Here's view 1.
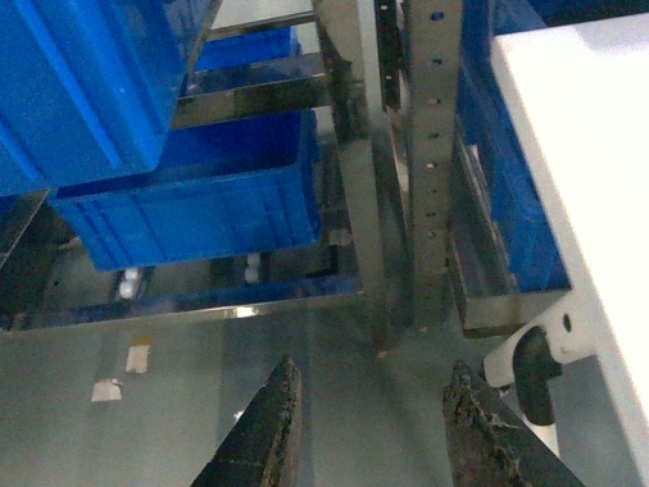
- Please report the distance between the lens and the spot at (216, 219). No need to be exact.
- 85 centimetres
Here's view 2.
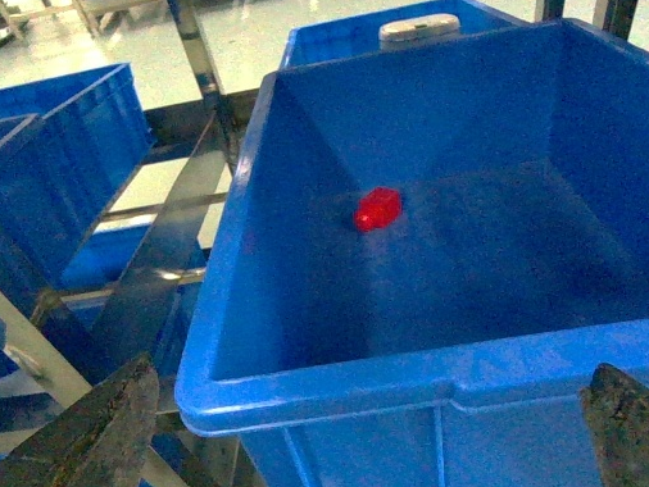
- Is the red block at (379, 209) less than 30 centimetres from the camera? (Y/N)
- N
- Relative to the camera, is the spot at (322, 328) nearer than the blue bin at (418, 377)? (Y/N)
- N
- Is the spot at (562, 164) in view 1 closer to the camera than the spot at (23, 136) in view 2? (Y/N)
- Y
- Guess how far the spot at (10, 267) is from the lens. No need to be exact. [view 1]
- 96 centimetres
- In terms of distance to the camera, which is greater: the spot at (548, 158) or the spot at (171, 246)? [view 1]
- the spot at (171, 246)
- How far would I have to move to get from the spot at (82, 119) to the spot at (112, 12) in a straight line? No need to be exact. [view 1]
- 7 centimetres
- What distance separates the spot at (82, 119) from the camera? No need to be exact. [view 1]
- 34 centimetres
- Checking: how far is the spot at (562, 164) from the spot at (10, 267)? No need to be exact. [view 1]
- 99 centimetres
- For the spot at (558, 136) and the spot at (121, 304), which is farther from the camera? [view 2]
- the spot at (558, 136)
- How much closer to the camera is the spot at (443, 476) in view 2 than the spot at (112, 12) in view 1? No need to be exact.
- 8 centimetres
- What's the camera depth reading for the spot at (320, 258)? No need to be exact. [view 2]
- 58 centimetres
